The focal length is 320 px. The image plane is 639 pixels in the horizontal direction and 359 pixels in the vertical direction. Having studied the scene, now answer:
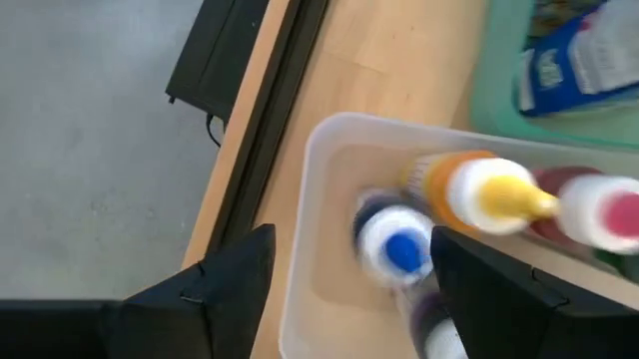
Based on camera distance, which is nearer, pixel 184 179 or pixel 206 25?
pixel 206 25

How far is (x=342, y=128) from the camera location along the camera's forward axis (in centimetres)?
14.5

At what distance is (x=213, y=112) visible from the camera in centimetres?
56.9

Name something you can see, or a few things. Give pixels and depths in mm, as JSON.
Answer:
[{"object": "blue cap", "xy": [398, 247], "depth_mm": 112}, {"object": "yellow-capped orange bottle", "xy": [477, 191], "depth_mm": 110}]

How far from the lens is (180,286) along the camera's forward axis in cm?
6.4

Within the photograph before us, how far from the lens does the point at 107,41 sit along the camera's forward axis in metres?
1.037

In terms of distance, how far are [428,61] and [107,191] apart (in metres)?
1.167

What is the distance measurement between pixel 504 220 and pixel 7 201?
4.878 ft

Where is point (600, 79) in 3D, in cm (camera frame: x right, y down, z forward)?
(10.9, -4.1, 12.5)

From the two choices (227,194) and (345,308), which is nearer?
(227,194)

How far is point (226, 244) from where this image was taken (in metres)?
0.199

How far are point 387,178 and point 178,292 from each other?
6.51 inches

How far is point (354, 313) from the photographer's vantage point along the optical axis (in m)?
0.216

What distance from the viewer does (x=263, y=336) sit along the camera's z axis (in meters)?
0.219

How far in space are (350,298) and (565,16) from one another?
0.199 m

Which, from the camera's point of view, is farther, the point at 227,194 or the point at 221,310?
the point at 227,194

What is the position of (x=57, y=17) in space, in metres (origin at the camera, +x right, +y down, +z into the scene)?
(-0.862, -0.538, 1.041)

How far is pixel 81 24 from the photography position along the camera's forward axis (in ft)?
3.407
